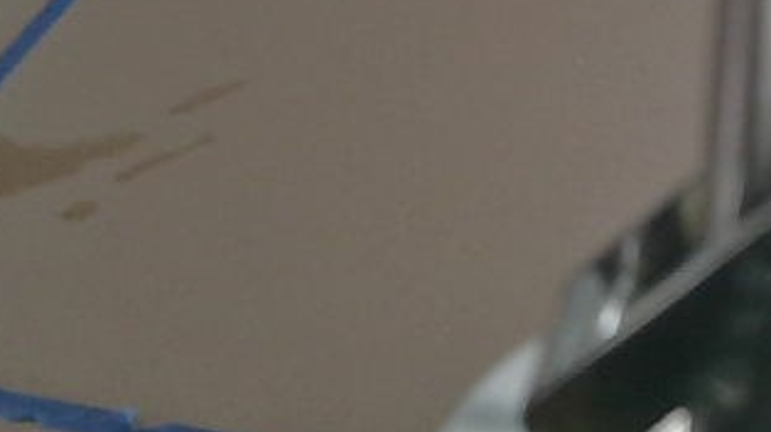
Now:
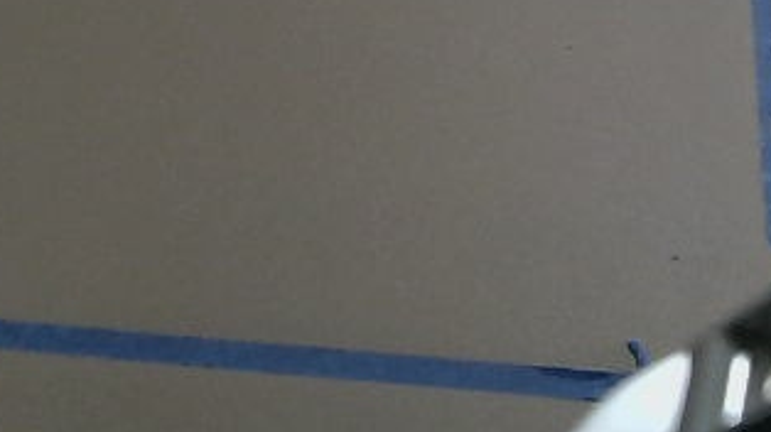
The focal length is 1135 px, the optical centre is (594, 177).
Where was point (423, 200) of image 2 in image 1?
hidden
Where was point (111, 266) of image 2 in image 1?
[383, 393]
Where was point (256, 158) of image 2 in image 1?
[509, 279]
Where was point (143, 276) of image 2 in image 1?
[412, 406]
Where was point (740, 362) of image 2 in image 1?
moved
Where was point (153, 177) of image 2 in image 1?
[416, 295]
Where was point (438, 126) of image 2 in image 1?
hidden
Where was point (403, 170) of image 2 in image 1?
hidden
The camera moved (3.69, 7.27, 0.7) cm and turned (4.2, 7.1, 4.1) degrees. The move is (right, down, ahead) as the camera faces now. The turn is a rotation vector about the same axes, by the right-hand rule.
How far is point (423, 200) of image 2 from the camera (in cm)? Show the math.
Match in image 1: hidden, so can't triangulate
Estimated depth ≈ 35.9 cm
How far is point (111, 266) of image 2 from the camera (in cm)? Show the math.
Match in image 1: (383, 393)
Lens distortion: small
Corrected for the turn = (383, 393) rotated by (-4.2, -7.1, -4.1) degrees = (248, 509)
Disparity in y = 509 - 266 = 243 px
Pixels from centre = 509 - 177 = 332 px
Depth = (focal length × move down - pixels from centre × move ahead) / disparity = (1135 × 7.27 - 332 × 0.7) / 243 = (8251.45 - 232.4) / 243 = 8019.05 / 243 = 33.0 cm
